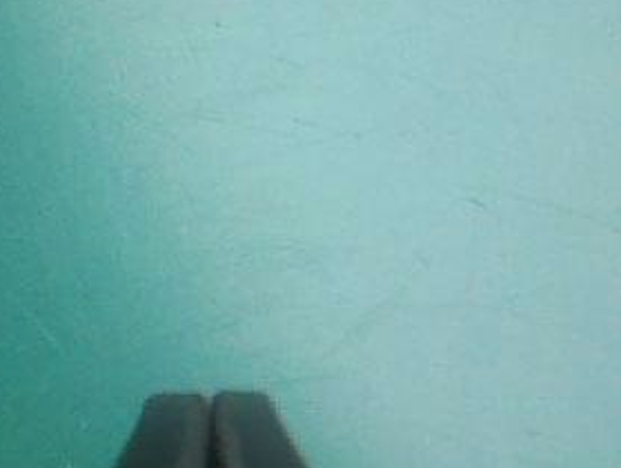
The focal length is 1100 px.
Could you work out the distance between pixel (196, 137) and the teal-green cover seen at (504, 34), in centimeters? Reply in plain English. It comes to 10.4 centimeters.
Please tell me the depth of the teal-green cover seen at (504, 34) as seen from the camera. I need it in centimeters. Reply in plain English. 35.8 centimeters or so.
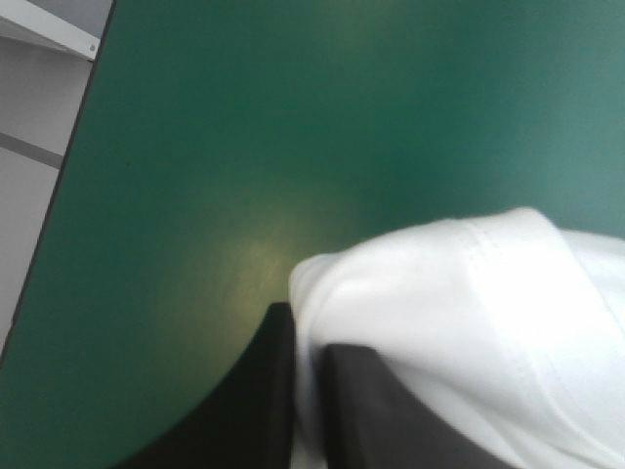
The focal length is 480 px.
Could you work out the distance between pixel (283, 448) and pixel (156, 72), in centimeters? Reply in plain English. It comes to 18.5 centimeters.
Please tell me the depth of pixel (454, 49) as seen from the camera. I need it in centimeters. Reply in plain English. 17.4 centimeters or so.
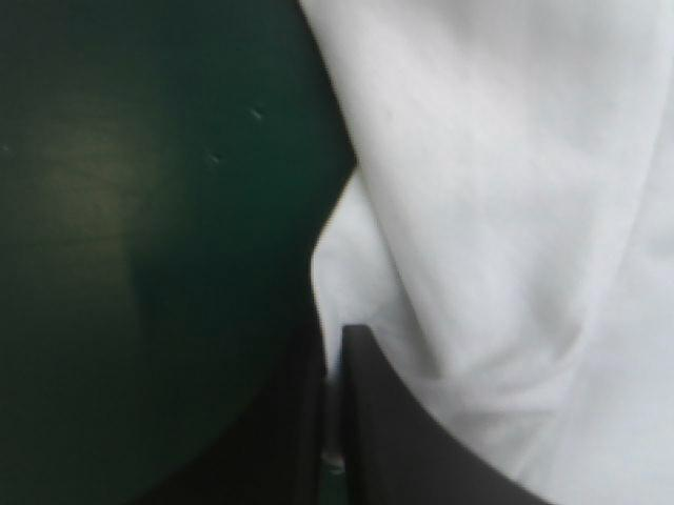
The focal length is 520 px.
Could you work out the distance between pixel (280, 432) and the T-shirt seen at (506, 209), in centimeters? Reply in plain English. It comes to 7.4 centimeters.
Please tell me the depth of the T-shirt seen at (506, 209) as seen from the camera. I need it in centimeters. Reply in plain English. 12.1 centimeters or so.
